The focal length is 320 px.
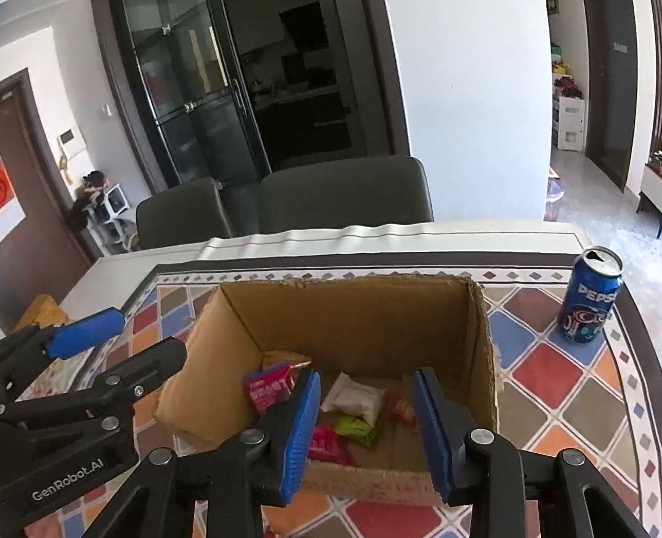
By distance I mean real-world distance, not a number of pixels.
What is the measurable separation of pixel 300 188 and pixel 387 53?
2.451 ft

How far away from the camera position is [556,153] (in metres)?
2.414

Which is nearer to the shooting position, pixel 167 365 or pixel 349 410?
pixel 167 365

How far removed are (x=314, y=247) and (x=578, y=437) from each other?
510 mm

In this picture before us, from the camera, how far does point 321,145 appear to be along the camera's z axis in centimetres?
324.5

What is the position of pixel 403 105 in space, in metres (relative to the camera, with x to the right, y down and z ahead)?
(0.260, -0.634, 1.083)

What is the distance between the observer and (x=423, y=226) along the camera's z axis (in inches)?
22.19

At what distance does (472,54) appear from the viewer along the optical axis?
0.873 meters

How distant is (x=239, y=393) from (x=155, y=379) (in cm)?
19.6

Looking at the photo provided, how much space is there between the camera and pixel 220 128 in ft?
4.919

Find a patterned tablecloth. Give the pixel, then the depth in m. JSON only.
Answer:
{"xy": [547, 374], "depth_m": 0.275}

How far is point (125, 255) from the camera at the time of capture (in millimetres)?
871

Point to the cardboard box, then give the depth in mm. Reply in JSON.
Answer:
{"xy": [356, 313], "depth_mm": 267}

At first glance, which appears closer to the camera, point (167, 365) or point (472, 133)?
point (167, 365)

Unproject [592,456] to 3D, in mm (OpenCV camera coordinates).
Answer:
(247, 178, 185)

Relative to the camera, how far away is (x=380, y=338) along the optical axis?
0.283 meters

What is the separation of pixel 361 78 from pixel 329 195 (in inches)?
37.21

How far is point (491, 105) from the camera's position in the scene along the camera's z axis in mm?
976

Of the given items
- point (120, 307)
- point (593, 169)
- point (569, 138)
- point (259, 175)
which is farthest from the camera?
point (569, 138)
